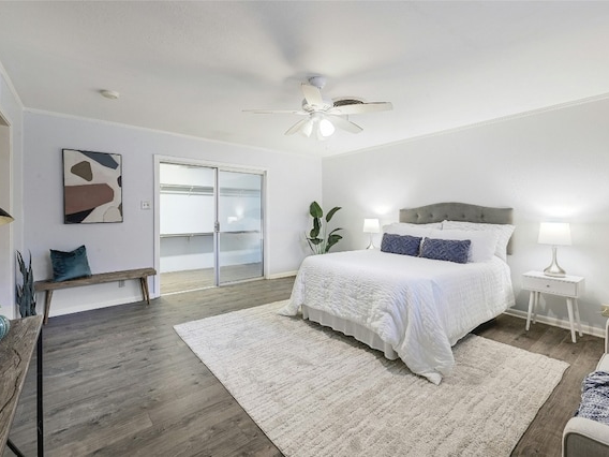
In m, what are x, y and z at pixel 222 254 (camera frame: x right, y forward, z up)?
(-1.44, 5.26, -0.46)

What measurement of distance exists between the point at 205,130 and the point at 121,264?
86.5 inches

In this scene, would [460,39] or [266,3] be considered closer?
[266,3]

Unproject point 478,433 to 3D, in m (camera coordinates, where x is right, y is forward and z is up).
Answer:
(0.99, 1.70, -1.17)

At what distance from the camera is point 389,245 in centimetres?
404

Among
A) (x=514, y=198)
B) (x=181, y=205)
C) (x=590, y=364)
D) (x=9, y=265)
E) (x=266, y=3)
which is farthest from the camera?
(x=181, y=205)

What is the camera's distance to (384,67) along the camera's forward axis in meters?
2.42

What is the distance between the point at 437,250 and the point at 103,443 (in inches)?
132

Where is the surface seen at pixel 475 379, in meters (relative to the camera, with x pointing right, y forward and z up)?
(1.28, 2.24, -1.13)

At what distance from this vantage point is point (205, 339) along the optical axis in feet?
9.70

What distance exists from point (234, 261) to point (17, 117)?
11.1ft

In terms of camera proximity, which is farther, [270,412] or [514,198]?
[514,198]

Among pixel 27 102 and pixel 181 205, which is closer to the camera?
pixel 27 102

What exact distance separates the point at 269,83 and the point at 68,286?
10.6 feet

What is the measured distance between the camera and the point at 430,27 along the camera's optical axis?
1923mm

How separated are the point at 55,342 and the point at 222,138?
336cm

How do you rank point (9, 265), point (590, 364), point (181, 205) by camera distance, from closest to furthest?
point (590, 364)
point (9, 265)
point (181, 205)

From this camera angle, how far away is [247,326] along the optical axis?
328 centimetres

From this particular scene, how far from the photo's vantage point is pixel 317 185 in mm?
6444

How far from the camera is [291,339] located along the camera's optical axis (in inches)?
116

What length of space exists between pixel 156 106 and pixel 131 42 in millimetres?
1348

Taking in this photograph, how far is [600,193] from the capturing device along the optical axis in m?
3.04

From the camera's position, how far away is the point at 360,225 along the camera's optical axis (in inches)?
226
